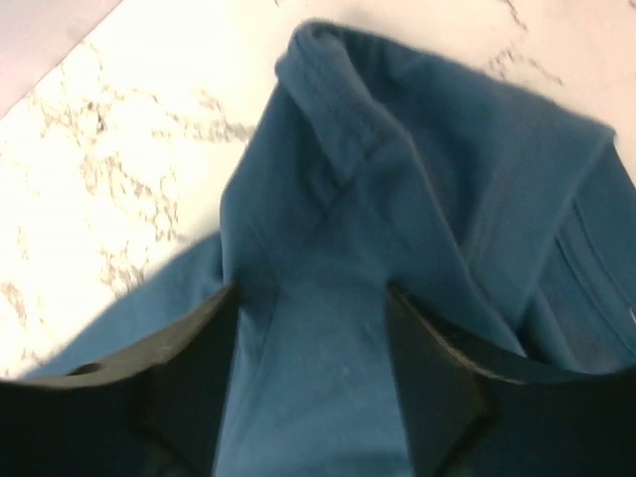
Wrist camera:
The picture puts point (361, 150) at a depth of 0.137 metres.
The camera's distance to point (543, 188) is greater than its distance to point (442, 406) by 0.050 metres.
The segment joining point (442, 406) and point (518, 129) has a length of 0.096 metres.
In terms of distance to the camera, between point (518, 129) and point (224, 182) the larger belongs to point (224, 182).
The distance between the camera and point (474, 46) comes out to 0.138 metres.
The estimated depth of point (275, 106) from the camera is 0.146 metres.
